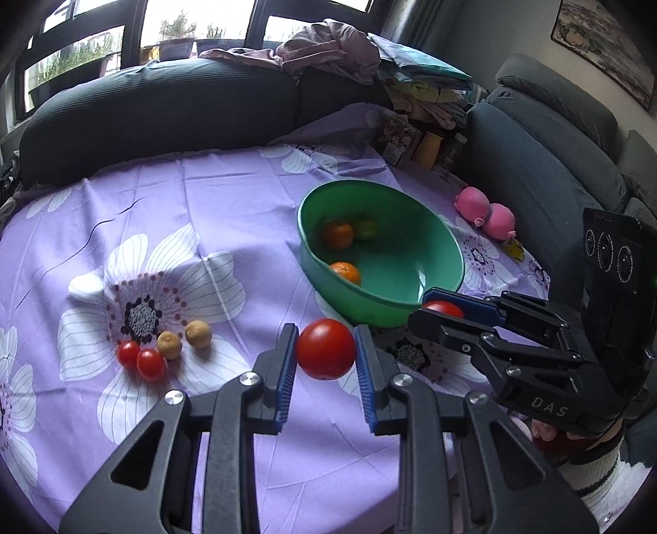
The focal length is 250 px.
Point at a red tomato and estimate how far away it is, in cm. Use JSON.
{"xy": [327, 350], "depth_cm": 10.2}
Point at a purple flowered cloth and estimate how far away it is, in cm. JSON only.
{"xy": [230, 213], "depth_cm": 33.9}
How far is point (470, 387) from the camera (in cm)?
23.0
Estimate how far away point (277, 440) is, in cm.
17.1
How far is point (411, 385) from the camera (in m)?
0.074
